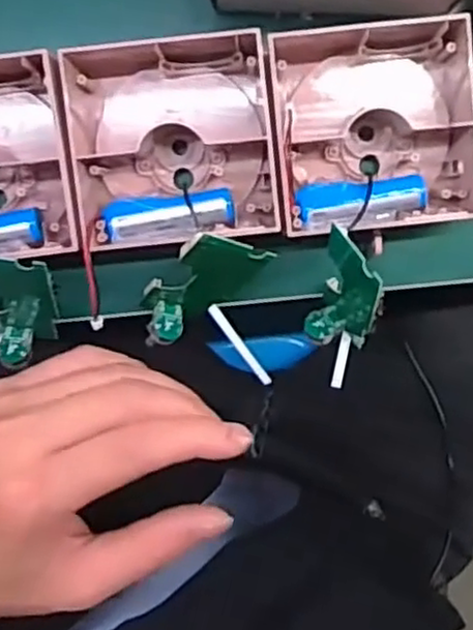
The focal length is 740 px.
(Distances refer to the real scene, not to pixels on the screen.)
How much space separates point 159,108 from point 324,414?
27.9cm

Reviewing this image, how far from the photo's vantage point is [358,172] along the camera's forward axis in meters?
0.398

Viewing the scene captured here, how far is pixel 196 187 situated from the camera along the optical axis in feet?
1.305

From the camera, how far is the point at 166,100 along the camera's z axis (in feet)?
1.297

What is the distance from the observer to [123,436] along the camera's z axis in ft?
0.890

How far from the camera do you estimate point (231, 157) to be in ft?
1.307

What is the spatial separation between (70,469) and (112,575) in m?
0.053

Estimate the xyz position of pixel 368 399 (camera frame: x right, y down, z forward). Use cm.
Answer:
(10.3, 6.6, 56.9)

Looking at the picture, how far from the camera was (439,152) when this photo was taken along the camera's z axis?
0.395m

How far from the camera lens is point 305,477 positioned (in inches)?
22.28

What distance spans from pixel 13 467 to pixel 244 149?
0.696ft

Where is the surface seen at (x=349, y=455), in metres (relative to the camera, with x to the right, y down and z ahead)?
(0.087, 0.108, 0.567)

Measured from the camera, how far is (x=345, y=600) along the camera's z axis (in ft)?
1.800

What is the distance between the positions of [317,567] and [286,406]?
121mm

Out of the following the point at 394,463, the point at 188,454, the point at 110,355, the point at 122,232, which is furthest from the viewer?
the point at 394,463

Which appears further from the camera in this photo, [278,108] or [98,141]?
[98,141]

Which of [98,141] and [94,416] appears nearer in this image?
[94,416]

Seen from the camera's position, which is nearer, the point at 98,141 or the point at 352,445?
the point at 98,141

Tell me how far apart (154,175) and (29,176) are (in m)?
0.068

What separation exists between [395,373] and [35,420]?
348 millimetres

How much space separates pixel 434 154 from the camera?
0.395 meters

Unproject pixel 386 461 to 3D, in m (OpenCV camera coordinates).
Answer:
(0.115, 0.112, 0.563)

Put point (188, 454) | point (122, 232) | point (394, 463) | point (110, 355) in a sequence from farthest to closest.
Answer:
point (394, 463)
point (122, 232)
point (110, 355)
point (188, 454)
